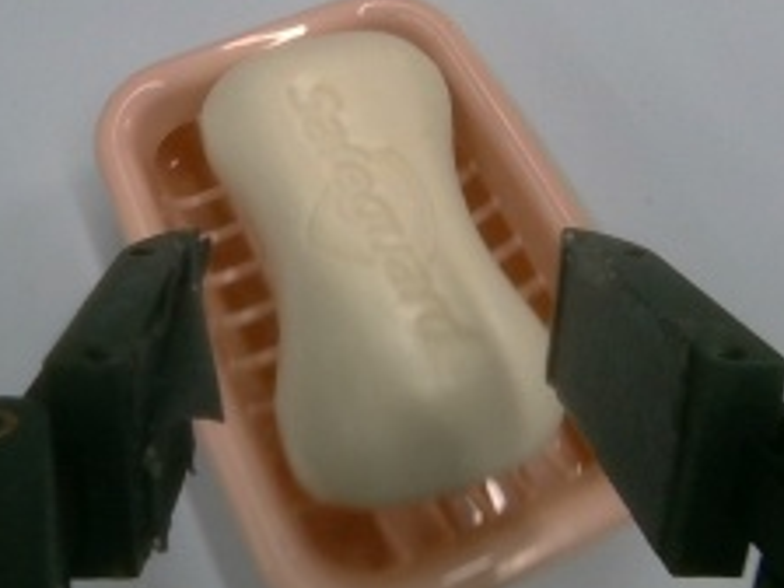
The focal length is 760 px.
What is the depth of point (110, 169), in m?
0.153
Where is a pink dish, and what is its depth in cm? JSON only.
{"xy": [376, 572], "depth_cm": 12.9}
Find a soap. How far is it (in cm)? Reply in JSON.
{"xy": [418, 404], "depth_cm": 12.4}
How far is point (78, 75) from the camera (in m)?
0.198
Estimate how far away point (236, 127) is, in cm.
14.4
